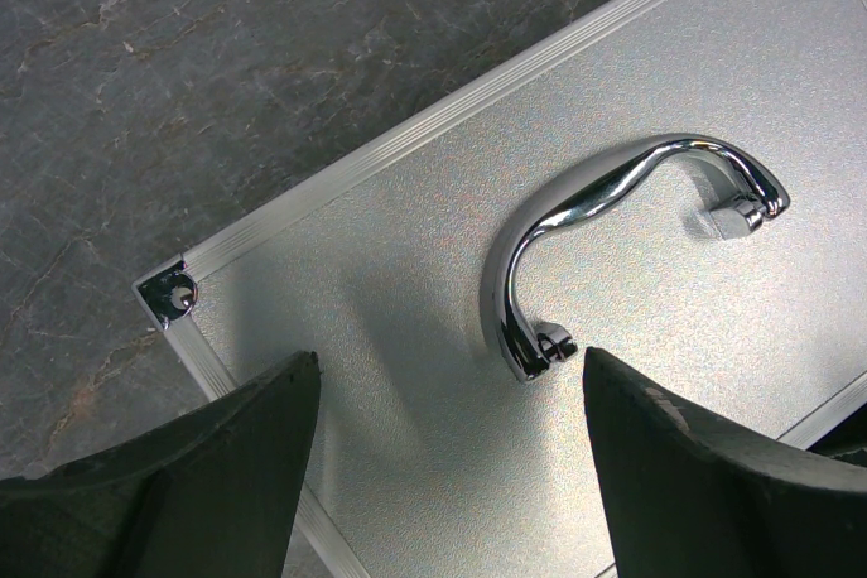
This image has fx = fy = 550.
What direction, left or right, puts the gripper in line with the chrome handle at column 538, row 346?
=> Right
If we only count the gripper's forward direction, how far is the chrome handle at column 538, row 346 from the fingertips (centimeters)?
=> 0.5 cm
